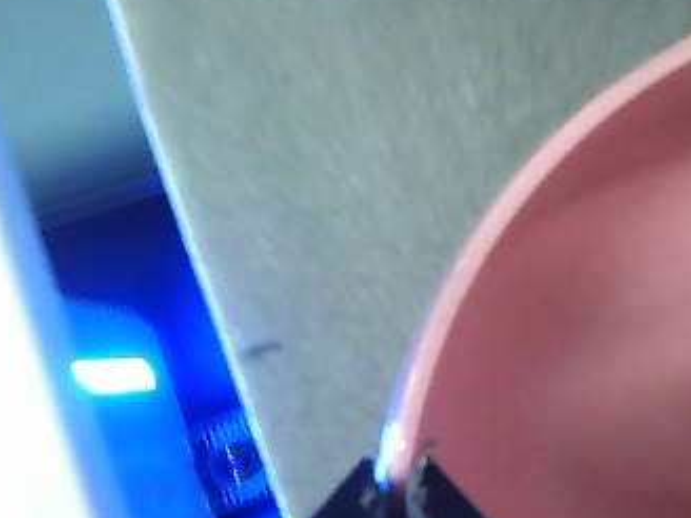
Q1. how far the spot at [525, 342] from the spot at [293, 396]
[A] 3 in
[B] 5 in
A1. [A] 3 in

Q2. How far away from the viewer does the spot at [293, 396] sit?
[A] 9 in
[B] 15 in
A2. [A] 9 in

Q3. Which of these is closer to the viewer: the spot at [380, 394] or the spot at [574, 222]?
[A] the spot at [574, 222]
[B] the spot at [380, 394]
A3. [A] the spot at [574, 222]

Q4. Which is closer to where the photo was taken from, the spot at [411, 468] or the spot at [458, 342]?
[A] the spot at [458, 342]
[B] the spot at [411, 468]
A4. [B] the spot at [411, 468]

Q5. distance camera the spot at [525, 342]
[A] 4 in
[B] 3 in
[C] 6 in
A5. [C] 6 in

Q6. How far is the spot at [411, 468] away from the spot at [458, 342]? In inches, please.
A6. 1 in.

